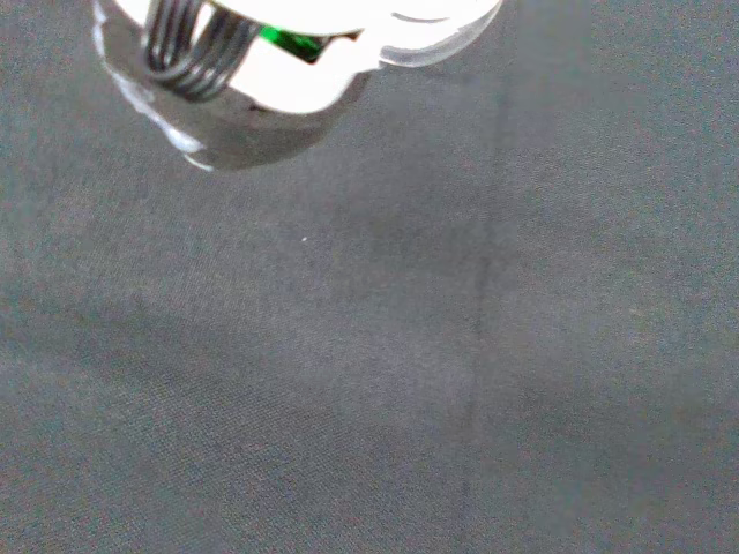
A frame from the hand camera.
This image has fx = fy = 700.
Relative to the camera, point <254, 397> sits at a depth of 0.178 m.
Relative to the camera, point <467, 506> sits at a depth of 0.177 m.
Relative to the camera, point <281, 179> sits at a depth of 0.213 m.
Relative to the camera, point <304, 337> sits at a depth of 0.189 m.
